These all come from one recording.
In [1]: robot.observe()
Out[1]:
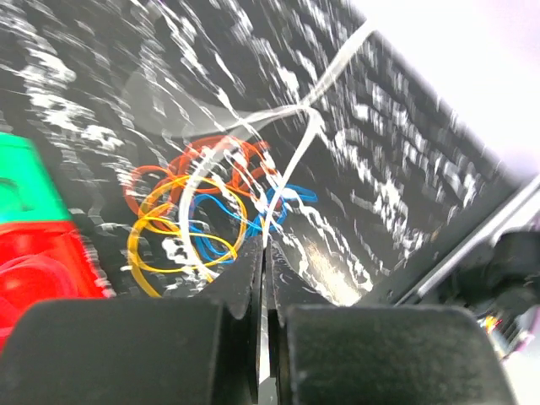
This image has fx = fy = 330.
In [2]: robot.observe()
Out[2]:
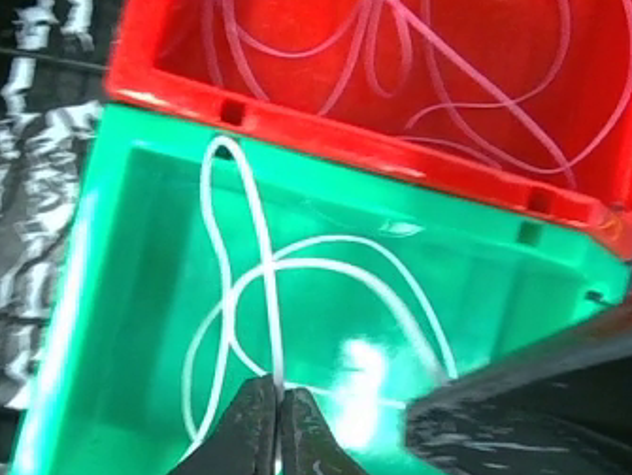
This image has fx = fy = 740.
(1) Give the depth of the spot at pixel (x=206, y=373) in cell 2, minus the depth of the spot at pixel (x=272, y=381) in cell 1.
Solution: 212mm
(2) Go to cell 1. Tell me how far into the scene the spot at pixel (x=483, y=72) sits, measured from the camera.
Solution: 584mm
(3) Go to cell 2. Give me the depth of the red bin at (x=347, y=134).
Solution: 206mm
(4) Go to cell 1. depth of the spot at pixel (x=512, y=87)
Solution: 562mm
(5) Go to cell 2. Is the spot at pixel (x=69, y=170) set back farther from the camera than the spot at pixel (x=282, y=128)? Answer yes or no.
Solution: yes
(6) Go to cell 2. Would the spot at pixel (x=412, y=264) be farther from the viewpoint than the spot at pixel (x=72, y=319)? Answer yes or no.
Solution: yes
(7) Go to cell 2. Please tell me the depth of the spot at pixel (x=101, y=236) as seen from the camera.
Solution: 200mm
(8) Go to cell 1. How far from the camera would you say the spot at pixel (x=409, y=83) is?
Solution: 623mm
